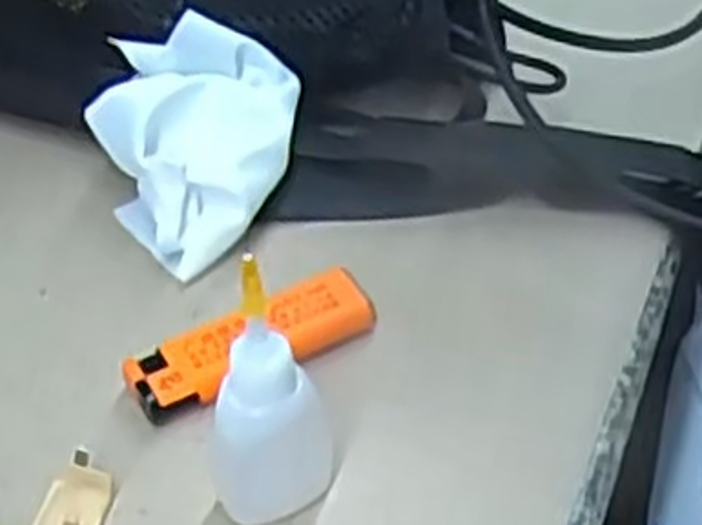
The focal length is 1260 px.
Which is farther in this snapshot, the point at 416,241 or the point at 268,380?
the point at 416,241

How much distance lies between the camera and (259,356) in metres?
0.325

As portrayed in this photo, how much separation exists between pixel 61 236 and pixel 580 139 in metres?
0.186

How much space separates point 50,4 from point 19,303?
4.46 inches

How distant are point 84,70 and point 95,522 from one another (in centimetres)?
18.6

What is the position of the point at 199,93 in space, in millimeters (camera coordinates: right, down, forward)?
(-52, -58, 436)

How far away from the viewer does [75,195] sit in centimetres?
46.3

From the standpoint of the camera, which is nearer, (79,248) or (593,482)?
(593,482)

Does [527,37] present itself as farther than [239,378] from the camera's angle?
Yes

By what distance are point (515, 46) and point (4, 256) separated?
0.199m

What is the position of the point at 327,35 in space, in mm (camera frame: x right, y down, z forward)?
(-9, -80, 451)

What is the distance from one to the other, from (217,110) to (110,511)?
0.479 ft

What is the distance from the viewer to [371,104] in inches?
18.38

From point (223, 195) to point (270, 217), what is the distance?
0.025 metres

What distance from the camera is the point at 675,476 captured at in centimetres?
71.0

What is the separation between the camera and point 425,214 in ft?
1.478

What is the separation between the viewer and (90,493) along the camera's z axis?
0.363 m

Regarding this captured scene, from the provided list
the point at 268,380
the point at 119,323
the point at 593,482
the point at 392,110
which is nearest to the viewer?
the point at 268,380

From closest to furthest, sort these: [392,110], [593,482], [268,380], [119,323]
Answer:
[268,380], [593,482], [119,323], [392,110]

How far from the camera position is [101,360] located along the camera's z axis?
1.350ft

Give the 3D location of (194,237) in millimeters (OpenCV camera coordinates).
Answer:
(-54, -9, 430)

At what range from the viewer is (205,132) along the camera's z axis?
429 mm

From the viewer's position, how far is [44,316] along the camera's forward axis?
426 mm
